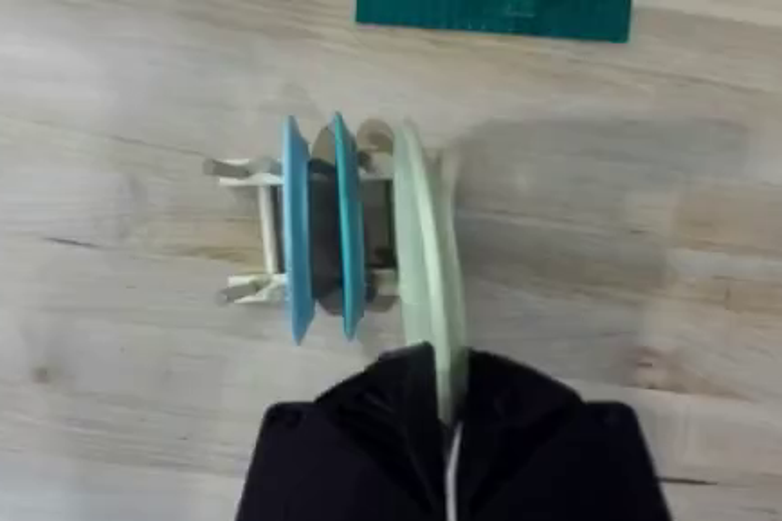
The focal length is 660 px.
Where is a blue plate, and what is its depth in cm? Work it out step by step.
Location: (346, 143)
Edge pixels: (345, 124), (356, 328)
Span in the image = √((356 - 345)² + (328 - 124)²) = 204 px
True span ≈ 9.5 cm
Depth = focal length × true span / span in the image = 660 × 9.5 / 204 = 30.7 cm
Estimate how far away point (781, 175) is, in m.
0.40
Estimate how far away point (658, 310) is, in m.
0.41
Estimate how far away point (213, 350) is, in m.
0.41
